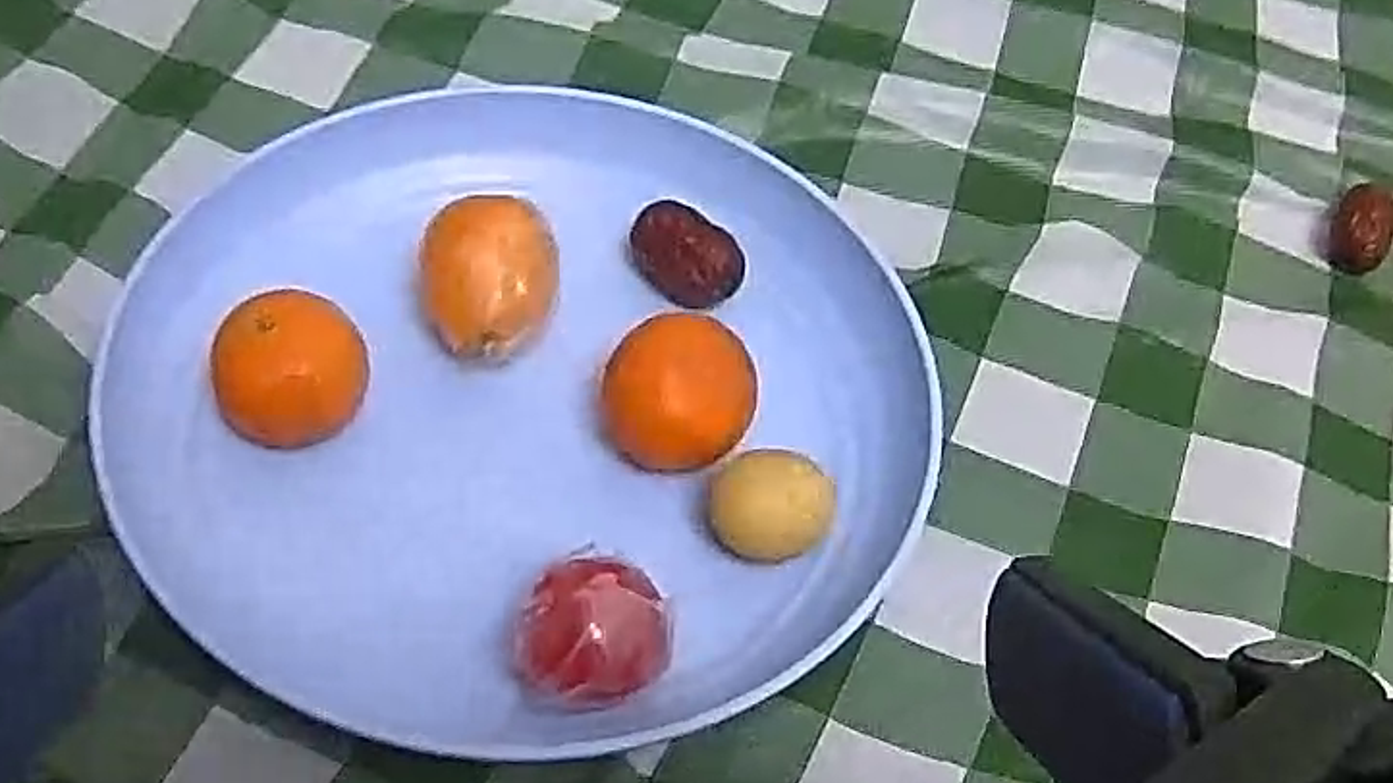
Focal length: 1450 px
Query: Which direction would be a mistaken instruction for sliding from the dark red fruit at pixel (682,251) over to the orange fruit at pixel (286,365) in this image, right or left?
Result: right
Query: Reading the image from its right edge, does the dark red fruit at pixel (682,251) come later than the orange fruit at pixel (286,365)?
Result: no
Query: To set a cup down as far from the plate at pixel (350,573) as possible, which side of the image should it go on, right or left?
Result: right
